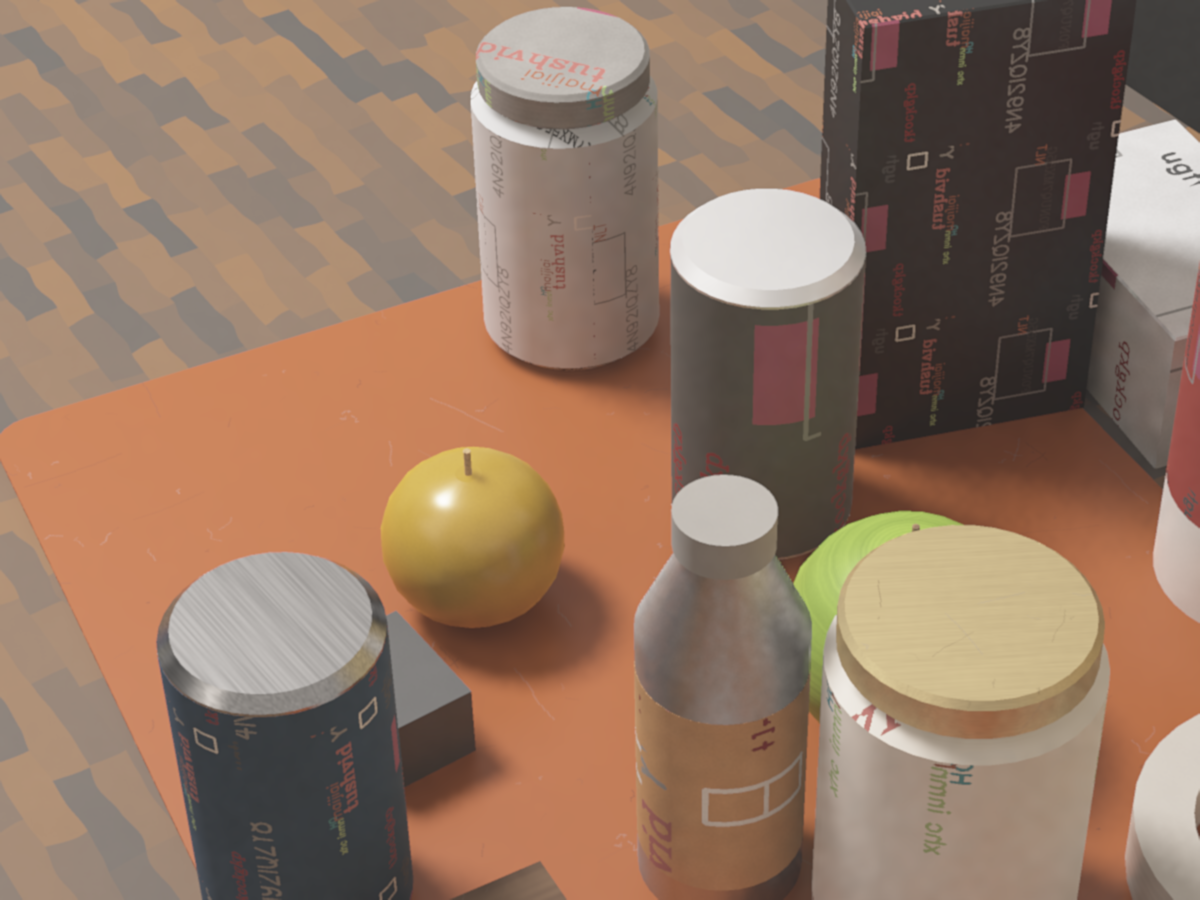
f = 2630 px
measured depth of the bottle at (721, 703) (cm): 76
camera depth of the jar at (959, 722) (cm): 71
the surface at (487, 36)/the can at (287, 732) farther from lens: surface at (487, 36)
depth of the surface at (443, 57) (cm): 121
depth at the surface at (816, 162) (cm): 114
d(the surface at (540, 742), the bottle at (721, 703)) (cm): 14
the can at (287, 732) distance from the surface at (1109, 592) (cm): 33
